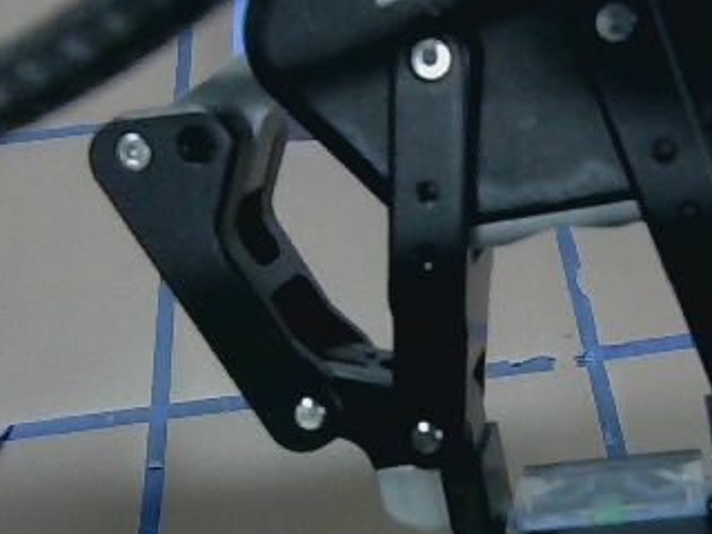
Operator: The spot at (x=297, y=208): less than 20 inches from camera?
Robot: nope
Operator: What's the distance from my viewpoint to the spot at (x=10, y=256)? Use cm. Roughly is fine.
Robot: about 67 centimeters
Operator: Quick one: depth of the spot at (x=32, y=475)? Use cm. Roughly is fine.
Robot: about 56 centimeters
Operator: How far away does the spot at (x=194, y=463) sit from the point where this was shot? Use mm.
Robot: about 548 millimeters
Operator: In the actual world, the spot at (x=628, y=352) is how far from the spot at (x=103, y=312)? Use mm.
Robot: about 305 millimeters
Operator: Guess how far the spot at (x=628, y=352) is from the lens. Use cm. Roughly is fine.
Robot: about 55 centimeters
